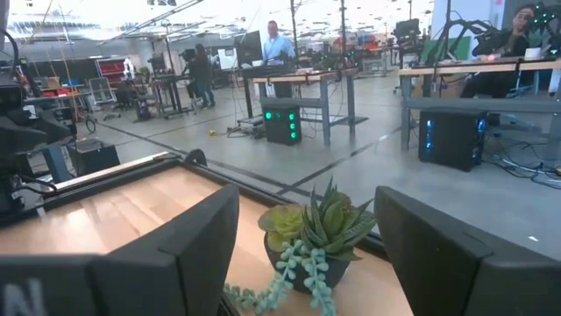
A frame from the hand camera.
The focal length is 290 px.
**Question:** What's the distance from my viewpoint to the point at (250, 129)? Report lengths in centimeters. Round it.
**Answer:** roughly 404 cm

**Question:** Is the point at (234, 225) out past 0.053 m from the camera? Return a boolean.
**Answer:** true

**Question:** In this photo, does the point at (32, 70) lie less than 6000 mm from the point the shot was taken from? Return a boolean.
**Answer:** true

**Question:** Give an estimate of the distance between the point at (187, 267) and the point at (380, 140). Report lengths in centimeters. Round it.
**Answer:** roughly 345 cm

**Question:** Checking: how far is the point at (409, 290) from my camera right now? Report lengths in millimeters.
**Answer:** roughly 83 mm

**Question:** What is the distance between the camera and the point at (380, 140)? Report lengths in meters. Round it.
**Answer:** roughly 3.30 m

